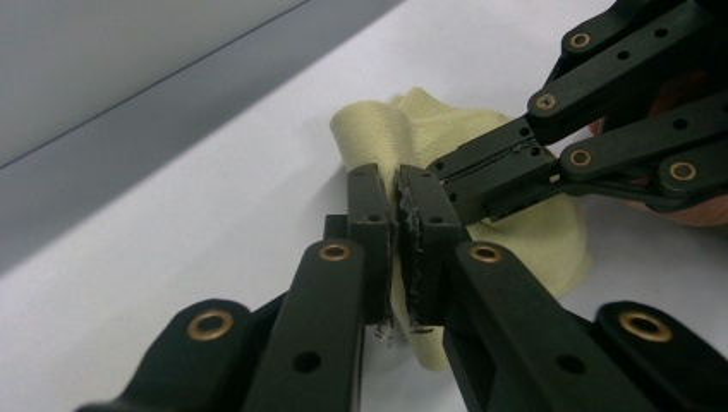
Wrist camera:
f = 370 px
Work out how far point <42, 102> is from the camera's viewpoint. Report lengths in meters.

0.105 meters.

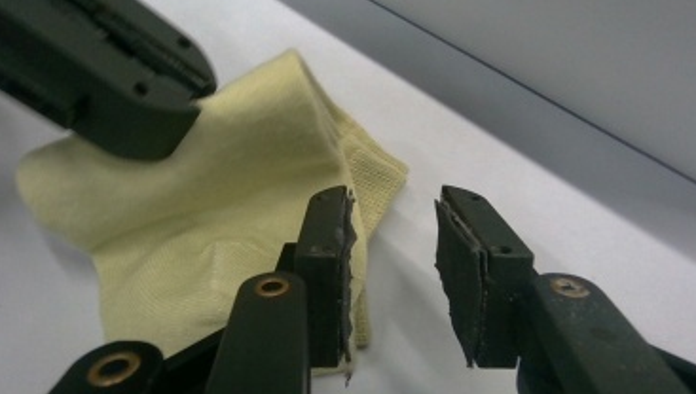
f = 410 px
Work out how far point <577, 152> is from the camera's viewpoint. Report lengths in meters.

0.146 meters.

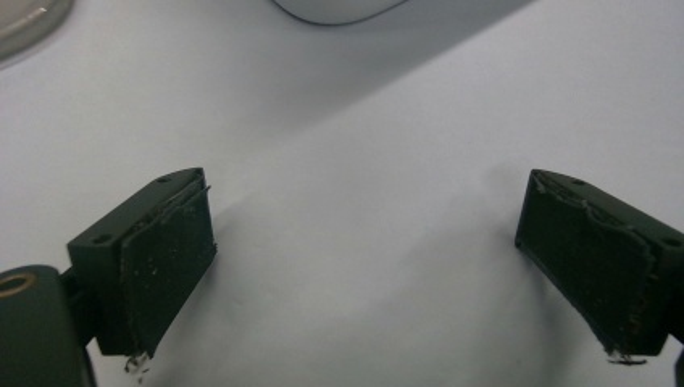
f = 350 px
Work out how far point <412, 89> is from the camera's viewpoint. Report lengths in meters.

0.121 meters.

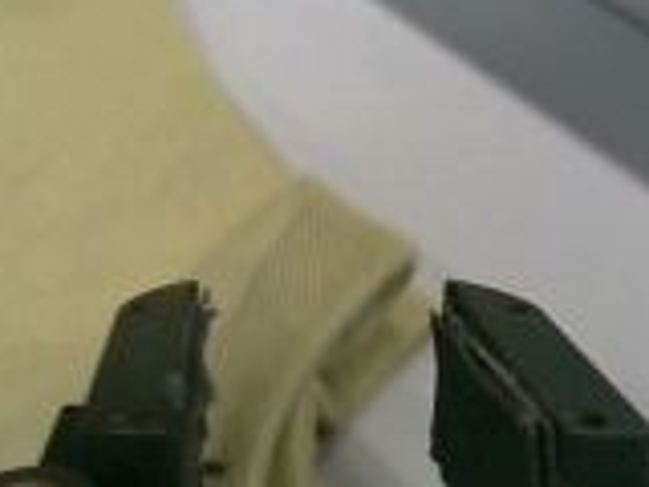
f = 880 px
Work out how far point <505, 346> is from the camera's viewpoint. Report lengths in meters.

0.084 meters.

